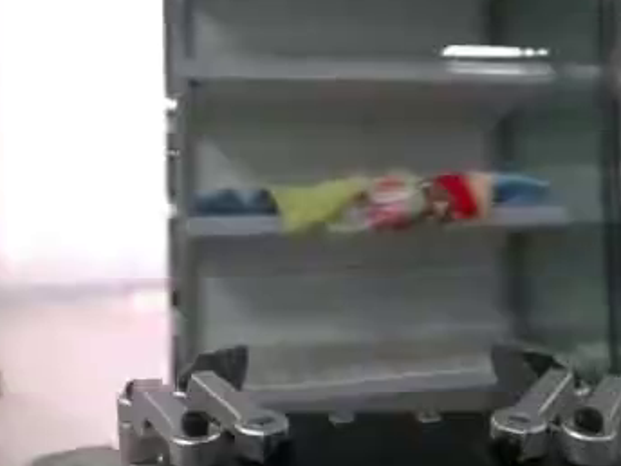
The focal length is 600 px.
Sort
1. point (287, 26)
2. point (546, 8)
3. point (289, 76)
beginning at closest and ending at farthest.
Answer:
point (289, 76) → point (546, 8) → point (287, 26)

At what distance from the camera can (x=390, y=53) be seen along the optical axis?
1.720 metres

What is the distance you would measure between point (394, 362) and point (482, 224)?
38.8 cm

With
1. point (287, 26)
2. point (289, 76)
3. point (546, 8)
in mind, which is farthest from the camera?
point (287, 26)

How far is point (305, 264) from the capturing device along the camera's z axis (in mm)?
1644

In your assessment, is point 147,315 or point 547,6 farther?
point 147,315

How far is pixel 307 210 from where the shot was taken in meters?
1.271

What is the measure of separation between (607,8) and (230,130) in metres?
0.974

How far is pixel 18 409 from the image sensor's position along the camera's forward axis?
1.762 m

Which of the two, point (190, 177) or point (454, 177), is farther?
point (190, 177)

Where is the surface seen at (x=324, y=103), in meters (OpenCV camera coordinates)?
(0.038, -0.341, 1.562)

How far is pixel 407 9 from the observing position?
171.8cm

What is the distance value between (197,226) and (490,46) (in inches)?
41.51

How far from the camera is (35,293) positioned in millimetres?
1770

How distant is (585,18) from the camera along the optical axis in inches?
51.36

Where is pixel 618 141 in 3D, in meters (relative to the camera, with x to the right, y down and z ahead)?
(0.687, -0.203, 1.286)

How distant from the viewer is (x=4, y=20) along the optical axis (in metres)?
1.756

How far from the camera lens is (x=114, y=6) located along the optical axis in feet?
5.905

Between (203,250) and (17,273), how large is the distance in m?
0.587

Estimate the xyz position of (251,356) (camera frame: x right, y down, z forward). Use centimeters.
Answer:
(-14.5, 31.0, 152.1)

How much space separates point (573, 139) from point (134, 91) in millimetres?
1241

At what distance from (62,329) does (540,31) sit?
1.567 metres

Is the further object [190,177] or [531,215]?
[190,177]
